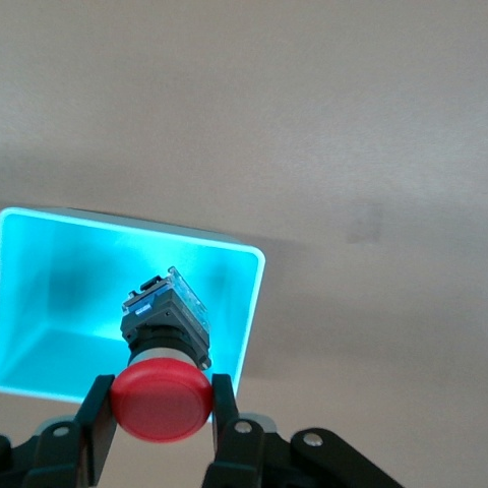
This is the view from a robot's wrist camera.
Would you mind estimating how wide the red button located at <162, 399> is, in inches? Best guess: 1.4 in.
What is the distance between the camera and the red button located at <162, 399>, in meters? Estimated at 0.140 m.
